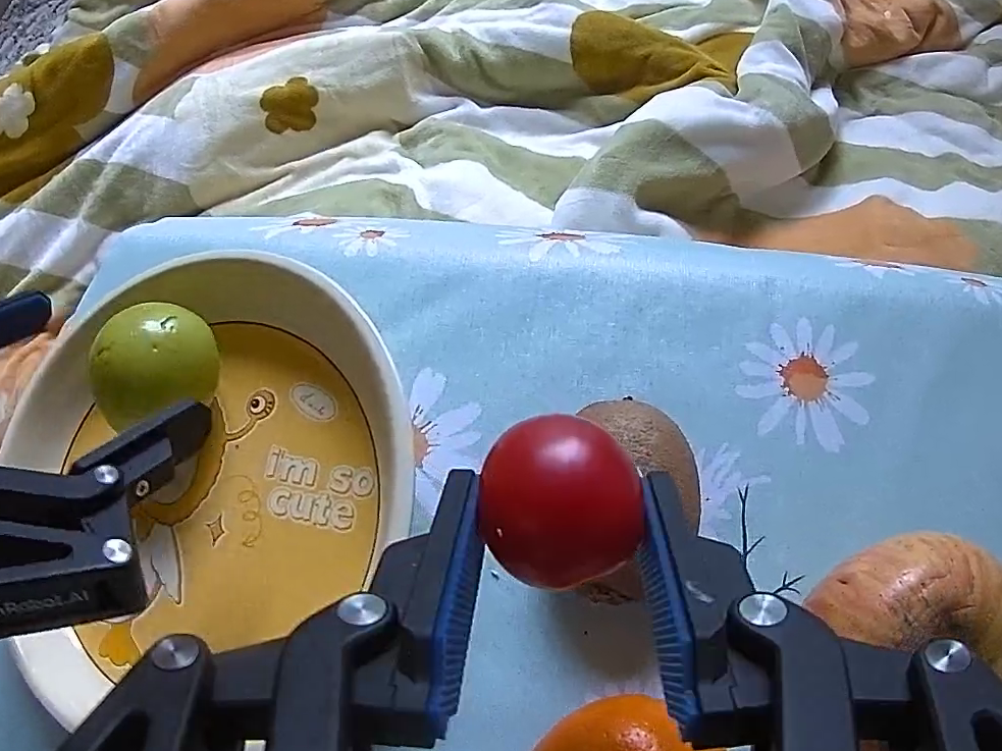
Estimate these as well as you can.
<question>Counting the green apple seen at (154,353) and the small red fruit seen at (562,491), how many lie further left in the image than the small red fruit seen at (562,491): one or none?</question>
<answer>one</answer>
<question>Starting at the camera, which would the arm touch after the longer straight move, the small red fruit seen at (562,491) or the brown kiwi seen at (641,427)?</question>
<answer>the brown kiwi</answer>
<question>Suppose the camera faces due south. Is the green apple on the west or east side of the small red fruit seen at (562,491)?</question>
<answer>east</answer>
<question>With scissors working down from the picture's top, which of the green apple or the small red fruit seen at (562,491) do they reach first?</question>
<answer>the green apple</answer>
